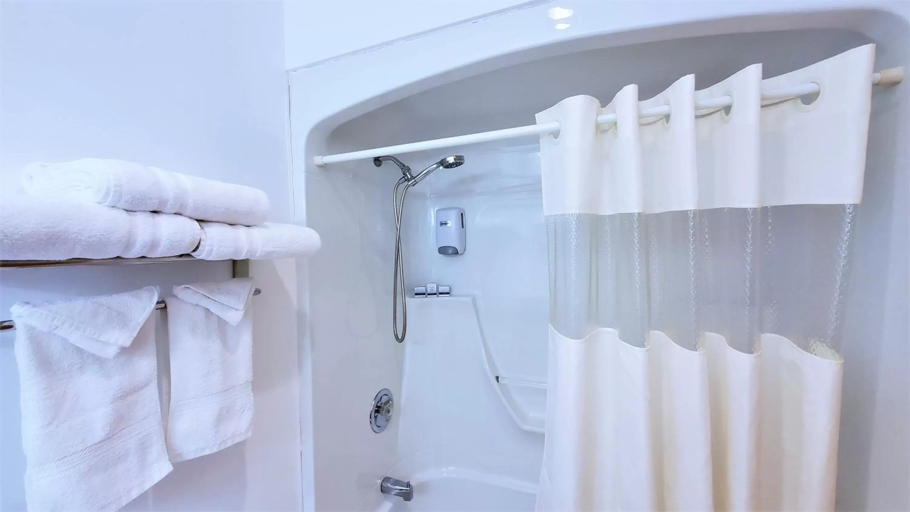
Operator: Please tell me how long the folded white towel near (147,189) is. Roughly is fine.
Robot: 39 centimeters
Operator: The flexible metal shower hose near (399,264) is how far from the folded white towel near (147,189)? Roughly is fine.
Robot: 95 centimeters
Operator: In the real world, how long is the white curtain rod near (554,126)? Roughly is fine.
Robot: 122 centimeters
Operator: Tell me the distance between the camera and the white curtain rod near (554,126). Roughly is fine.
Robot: 88 centimeters
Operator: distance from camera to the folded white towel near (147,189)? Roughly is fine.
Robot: 63 centimeters
